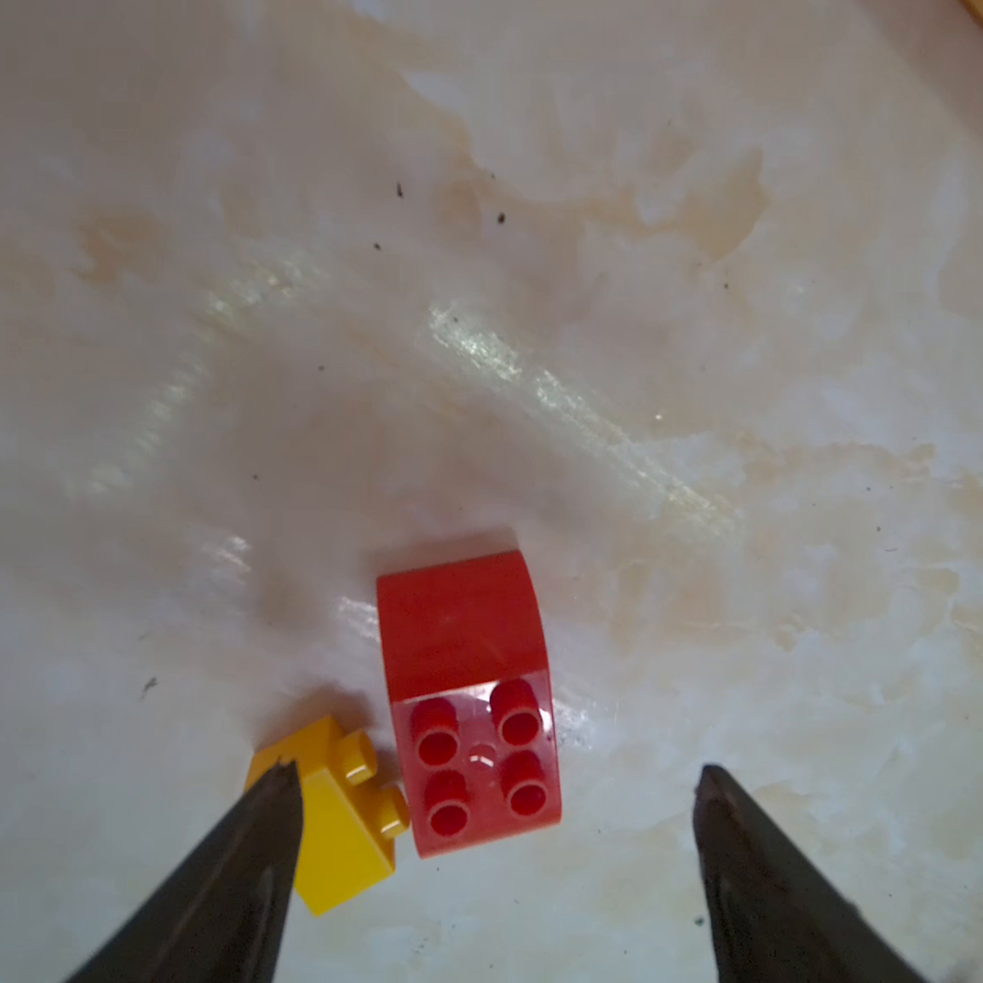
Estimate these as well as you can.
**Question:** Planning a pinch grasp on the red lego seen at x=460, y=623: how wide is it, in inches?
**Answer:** 1.2 in.

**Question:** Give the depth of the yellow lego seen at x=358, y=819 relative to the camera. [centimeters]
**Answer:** 11.7 cm.

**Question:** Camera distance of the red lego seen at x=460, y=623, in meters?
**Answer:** 0.113 m.

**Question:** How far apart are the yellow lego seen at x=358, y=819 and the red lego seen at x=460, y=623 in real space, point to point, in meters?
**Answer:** 0.044 m.

